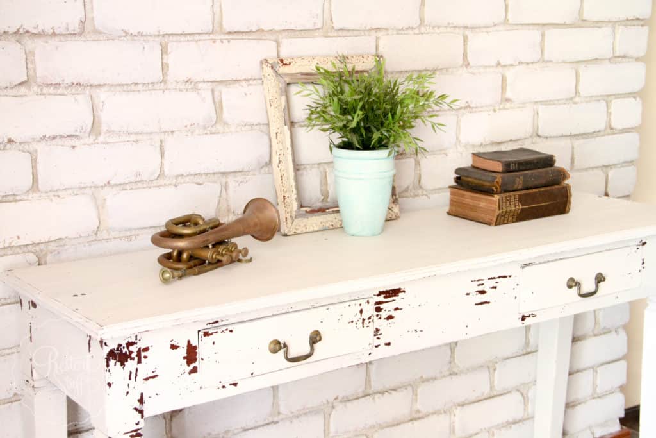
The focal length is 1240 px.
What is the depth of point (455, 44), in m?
2.25
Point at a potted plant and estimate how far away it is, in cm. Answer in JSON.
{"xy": [369, 133], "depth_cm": 197.9}
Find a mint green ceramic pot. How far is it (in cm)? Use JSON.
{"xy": [363, 188], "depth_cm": 198.3}
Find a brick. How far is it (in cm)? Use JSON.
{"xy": [98, 63], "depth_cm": 190.0}
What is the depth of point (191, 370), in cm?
167.6
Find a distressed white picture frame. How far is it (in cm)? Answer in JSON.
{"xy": [284, 141], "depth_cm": 204.3}
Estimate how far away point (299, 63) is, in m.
2.05
